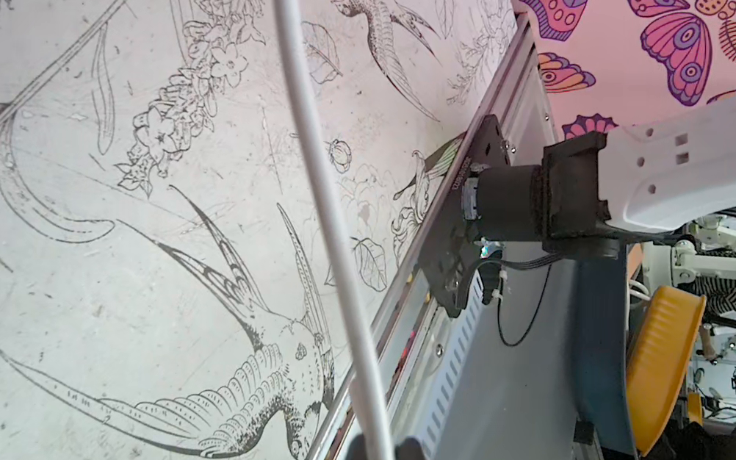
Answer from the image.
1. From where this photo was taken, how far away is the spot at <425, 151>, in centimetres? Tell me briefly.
The spot at <425, 151> has a depth from the camera of 39.0 centimetres.
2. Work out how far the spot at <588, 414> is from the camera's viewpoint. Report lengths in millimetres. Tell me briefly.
The estimated depth of the spot at <588, 414> from the camera is 729 millimetres.
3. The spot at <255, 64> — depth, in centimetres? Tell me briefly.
The camera is separated from the spot at <255, 64> by 24.8 centimetres.
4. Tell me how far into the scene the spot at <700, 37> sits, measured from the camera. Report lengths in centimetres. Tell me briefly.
From the lens, the spot at <700, 37> is about 54.0 centimetres away.
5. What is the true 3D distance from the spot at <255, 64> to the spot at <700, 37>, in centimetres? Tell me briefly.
distance from the spot at <255, 64> to the spot at <700, 37> is roughly 54.6 centimetres
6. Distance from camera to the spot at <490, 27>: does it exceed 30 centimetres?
Yes
